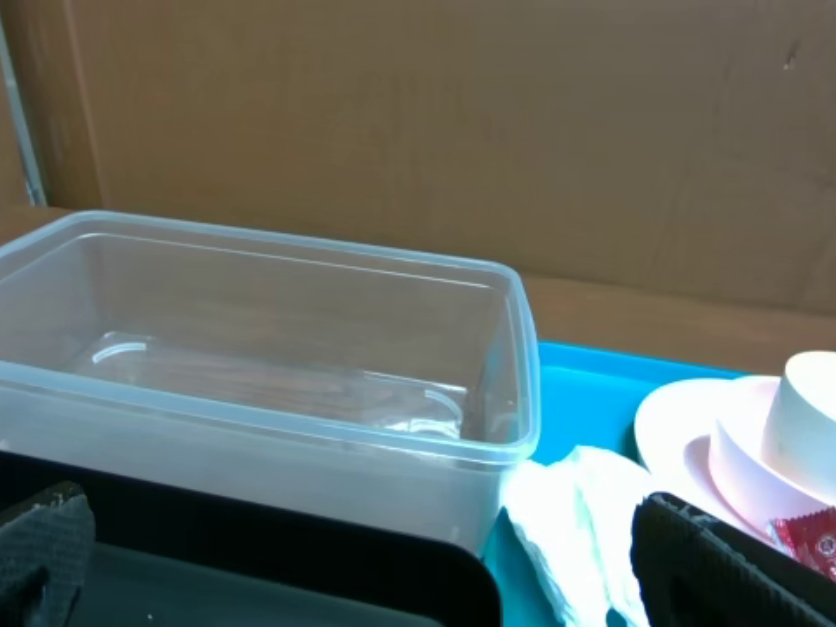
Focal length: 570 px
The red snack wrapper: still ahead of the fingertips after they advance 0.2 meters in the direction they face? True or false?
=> False
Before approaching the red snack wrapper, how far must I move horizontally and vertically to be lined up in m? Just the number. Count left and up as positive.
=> -0.199, -0.123
